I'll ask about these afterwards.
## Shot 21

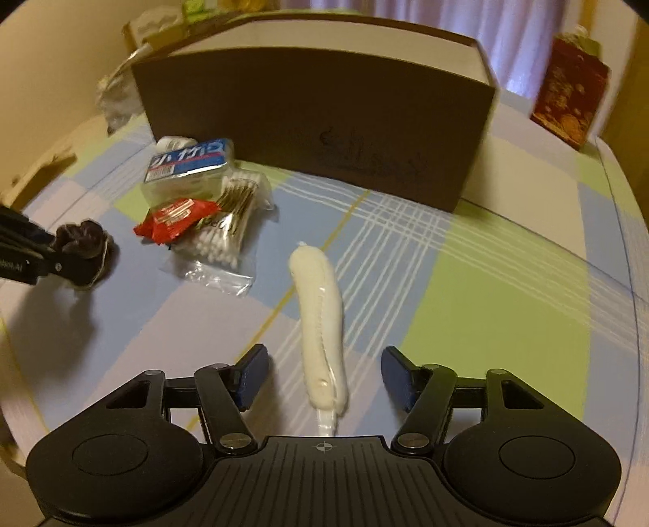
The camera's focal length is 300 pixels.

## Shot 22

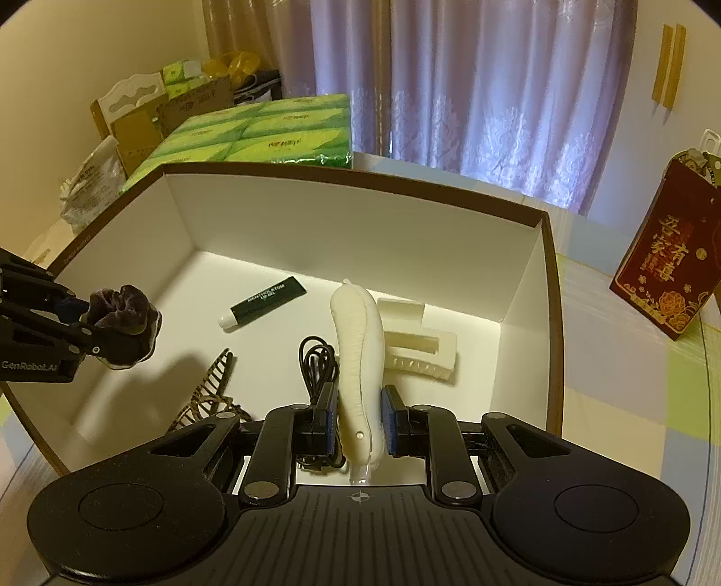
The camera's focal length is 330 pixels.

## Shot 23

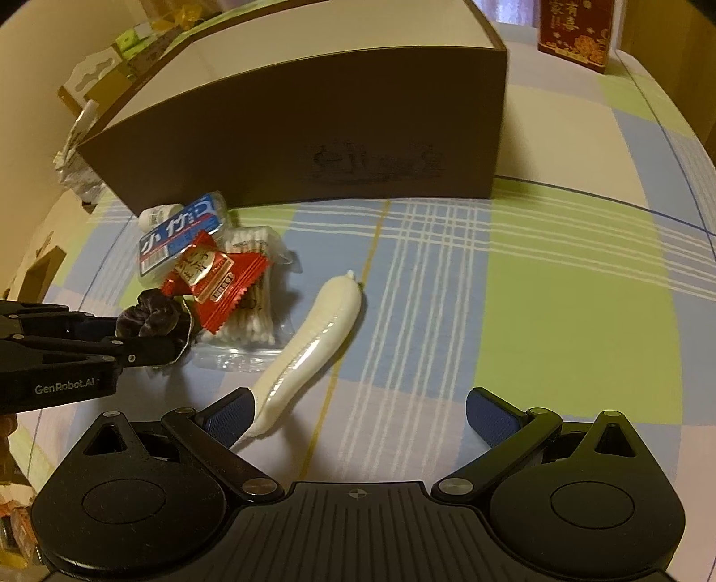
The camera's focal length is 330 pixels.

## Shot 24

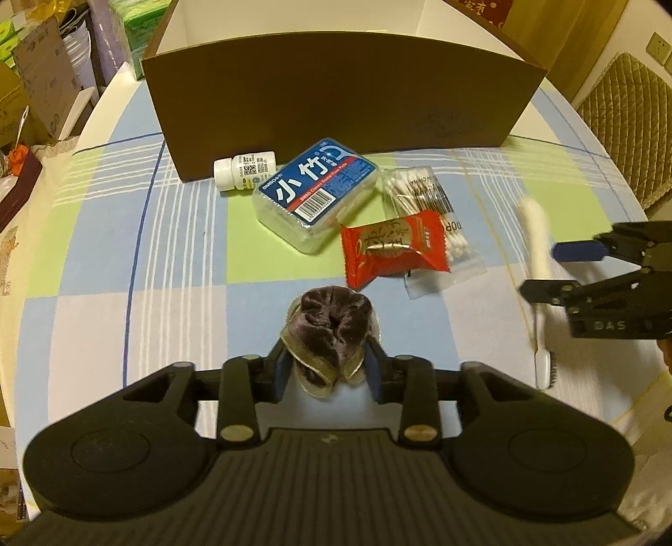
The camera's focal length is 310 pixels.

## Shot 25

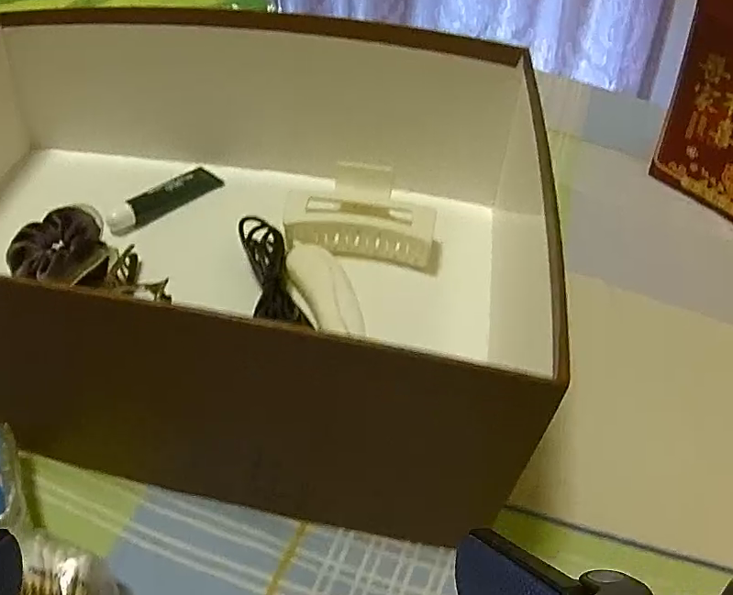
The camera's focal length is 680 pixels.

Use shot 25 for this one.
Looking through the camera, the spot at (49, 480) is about two hundred seventy-seven millimetres away.
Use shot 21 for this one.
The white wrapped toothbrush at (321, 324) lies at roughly one hundred sixty-four millimetres from the camera.
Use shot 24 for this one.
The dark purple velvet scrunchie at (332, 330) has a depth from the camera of one hundred thirty-nine millimetres.
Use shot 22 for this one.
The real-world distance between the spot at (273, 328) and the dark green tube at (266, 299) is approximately twenty-seven millimetres.
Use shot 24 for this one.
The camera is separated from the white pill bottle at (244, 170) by two hundred fifteen millimetres.
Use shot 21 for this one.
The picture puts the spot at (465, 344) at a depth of one hundred seventy-one millimetres.
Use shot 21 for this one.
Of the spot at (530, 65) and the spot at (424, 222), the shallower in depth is the spot at (424, 222).
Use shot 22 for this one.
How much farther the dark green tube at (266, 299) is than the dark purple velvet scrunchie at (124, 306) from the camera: one hundred eight millimetres.
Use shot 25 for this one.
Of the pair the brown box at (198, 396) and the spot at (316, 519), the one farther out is the spot at (316, 519).
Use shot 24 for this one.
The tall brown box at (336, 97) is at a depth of two hundred three millimetres.
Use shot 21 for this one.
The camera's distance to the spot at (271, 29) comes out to three hundred forty-two millimetres.
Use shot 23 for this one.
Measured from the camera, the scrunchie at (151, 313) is one hundred eighty-seven millimetres away.
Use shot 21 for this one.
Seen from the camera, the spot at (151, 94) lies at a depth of two hundred thirty-five millimetres.
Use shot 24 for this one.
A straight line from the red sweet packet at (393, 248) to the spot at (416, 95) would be one hundred thirty-three millimetres long.
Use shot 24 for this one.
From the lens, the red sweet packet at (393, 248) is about one hundred eighty-six millimetres away.
